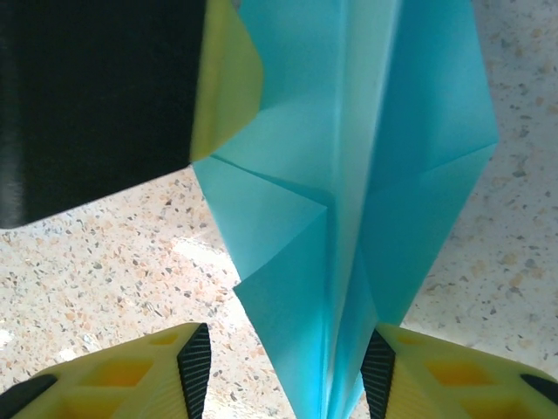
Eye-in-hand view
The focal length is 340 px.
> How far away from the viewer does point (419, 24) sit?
9.6 centimetres
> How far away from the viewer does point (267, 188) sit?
11.6 centimetres
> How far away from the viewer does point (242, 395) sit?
14.0 centimetres
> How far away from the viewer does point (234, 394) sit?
14.2 centimetres
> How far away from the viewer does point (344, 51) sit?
10.6 centimetres
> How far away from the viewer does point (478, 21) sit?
9.7 centimetres
